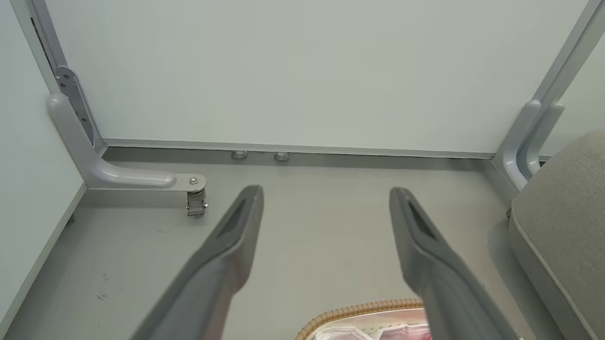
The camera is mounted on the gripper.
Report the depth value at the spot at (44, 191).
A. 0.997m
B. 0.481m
B. 0.481m
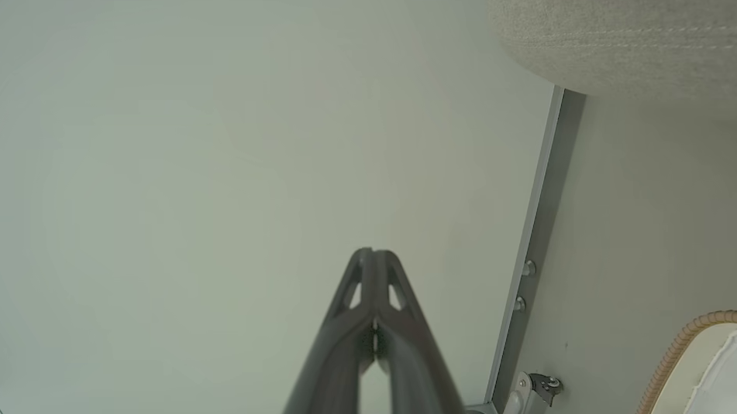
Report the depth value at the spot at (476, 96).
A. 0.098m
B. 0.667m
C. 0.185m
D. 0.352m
B. 0.667m
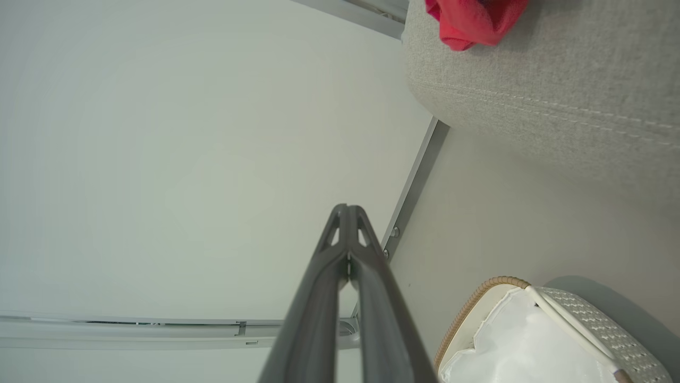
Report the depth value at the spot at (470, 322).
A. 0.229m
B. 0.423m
B. 0.423m
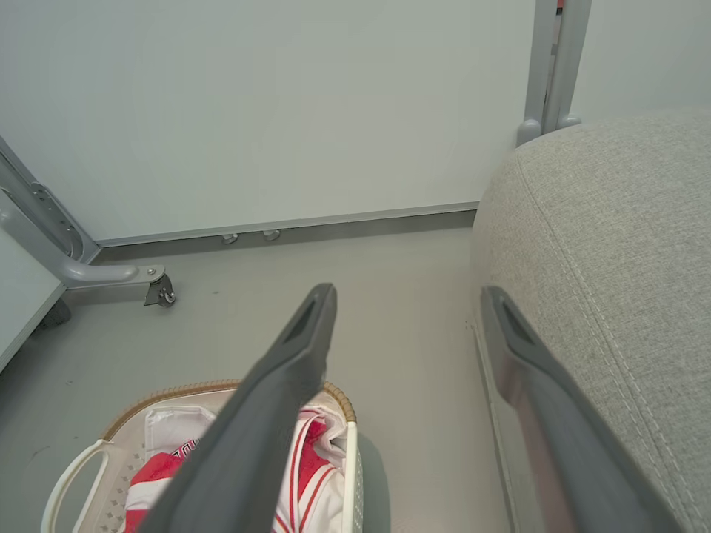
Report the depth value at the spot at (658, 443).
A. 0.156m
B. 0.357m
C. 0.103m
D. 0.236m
A. 0.156m
